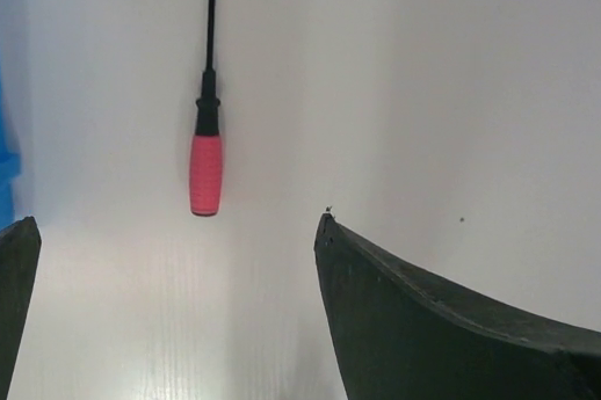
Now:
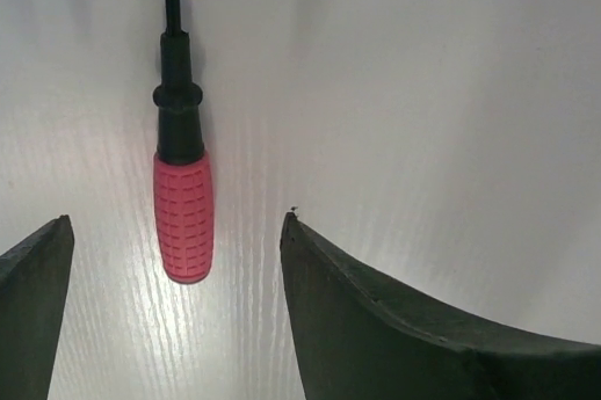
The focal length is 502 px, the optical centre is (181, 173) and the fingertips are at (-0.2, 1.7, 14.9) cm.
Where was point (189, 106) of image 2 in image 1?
[214, 105]
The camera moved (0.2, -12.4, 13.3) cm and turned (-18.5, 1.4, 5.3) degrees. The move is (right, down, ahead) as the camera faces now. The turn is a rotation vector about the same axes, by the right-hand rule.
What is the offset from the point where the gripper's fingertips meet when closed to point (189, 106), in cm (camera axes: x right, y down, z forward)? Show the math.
Match in image 1: (214, 105)
Lens distortion: small
Without the rotation = (214, 105) rotated by (18.5, -1.4, -5.3) degrees = (189, -76)
Disparity in y = -76 - 106 = -182 px
Pixels from centre = -76 - 173 = -249 px
Depth = (focal length × move down - pixels from centre × move ahead) / disparity = (502 × (-12.4) - (-249) × 13.3) / (-182) = (-6224.8 - (-3311.7)) / (-182) = -2913.1 / (-182) = 16.0 cm
Right of the camera = (x - centre x) × depth / focal length = (189 - 181) × 16.0 / 502 = 0.3 cm
Down from the camera = (y - centre y) × depth / focal length = (106 - 173) × 16.0 / 502 = -2.1 cm
From the fingertips = (right, down, depth) - fingertips = (0.3, -2.1, 16.0) - (-0.2, 1.7, 14.9) = (0.5, -3.8, 1.1) cm
Between the fingers? no
